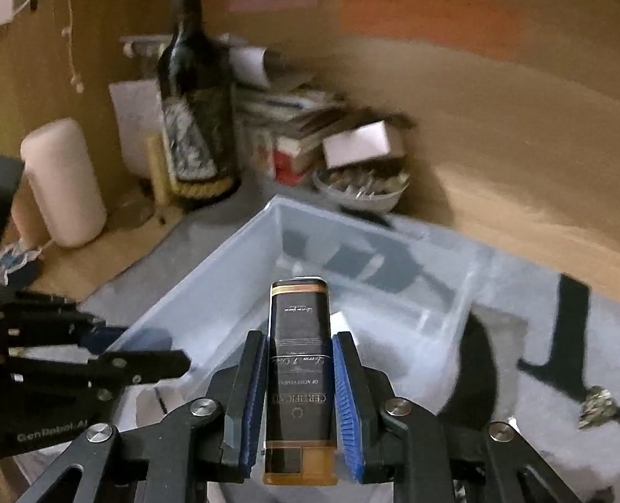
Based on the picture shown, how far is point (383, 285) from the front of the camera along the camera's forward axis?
0.849 ft

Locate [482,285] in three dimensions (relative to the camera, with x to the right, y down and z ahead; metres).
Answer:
(0.162, 0.031, 0.291)

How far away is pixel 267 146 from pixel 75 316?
10.50 inches

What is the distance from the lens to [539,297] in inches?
10.81

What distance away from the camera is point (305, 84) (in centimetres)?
38.4

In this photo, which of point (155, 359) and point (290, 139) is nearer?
point (155, 359)

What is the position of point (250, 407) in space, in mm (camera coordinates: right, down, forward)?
(-15, 39, 78)

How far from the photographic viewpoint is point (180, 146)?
11.98 inches

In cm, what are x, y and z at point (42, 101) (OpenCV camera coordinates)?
(-31.6, -18.3, 28.4)

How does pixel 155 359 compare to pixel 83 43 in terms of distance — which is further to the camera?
pixel 83 43

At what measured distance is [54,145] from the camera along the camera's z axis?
27.6 centimetres

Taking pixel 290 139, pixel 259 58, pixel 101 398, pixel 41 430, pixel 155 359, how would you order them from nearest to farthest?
pixel 41 430 < pixel 101 398 < pixel 155 359 < pixel 259 58 < pixel 290 139

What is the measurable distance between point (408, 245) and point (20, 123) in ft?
1.42

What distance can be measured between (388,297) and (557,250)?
0.814 ft

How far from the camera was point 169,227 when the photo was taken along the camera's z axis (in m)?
0.38

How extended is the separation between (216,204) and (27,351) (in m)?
0.24

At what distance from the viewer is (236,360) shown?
23.3 cm

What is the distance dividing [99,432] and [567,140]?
0.41 metres

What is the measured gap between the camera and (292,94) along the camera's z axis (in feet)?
1.12

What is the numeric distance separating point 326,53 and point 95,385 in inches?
16.20

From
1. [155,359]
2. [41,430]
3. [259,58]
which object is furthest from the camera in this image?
[259,58]

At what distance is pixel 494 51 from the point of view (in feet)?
0.87

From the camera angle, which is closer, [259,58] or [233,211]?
[259,58]
